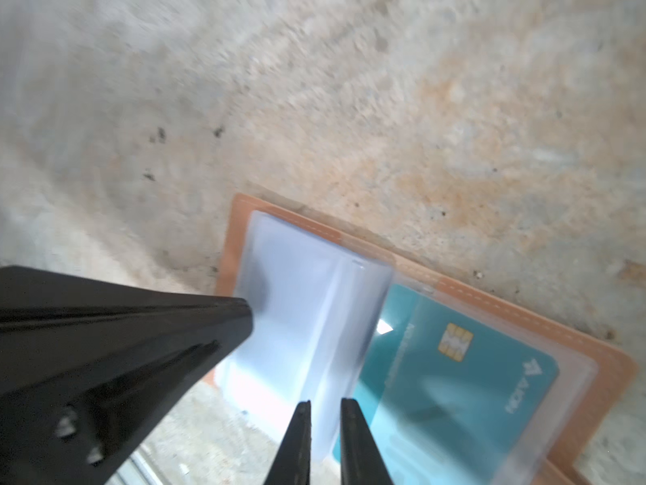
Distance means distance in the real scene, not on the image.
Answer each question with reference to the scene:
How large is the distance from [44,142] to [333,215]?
287mm

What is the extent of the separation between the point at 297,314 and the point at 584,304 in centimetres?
11.0

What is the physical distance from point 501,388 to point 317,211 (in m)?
0.099

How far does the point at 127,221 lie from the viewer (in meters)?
0.202

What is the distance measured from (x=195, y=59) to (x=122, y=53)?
7.0cm

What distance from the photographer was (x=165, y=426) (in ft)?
0.653

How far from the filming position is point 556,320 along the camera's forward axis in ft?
0.306

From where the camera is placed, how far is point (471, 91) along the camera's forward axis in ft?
0.332

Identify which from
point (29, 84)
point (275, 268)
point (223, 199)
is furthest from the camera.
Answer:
point (29, 84)

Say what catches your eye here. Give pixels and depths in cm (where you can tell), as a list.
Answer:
- teal credit card (475, 370): 9.7 cm
- raised clear sleeve (342, 327)

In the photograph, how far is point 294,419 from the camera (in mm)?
81

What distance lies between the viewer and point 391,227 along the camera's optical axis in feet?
0.384

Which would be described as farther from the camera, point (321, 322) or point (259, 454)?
point (259, 454)

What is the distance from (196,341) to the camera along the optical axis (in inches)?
4.29

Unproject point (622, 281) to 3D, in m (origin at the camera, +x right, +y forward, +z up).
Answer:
(0.096, 0.085, -0.012)

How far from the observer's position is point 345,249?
120 mm

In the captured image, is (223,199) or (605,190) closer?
(605,190)

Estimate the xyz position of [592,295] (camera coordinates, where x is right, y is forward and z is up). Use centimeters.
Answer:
(9.0, 8.9, -1.7)
